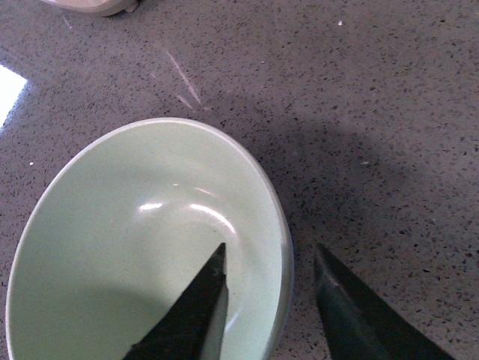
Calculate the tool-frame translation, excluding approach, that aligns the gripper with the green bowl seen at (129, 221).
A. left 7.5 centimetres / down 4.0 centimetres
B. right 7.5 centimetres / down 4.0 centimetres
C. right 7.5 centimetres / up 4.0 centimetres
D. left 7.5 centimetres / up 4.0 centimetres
A
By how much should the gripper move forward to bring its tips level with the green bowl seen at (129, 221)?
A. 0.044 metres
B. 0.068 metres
B
